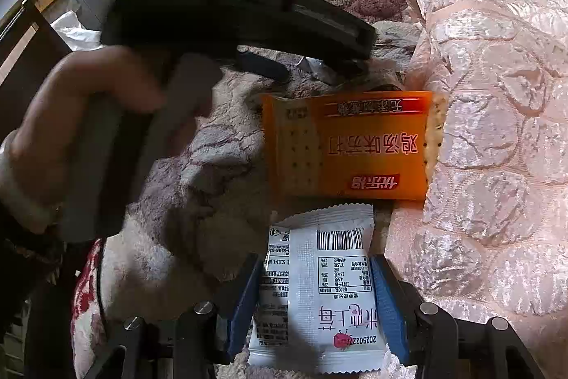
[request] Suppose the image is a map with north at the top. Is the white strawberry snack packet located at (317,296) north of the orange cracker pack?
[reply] No.
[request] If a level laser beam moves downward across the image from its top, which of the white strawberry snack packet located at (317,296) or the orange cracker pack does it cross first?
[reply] The orange cracker pack.
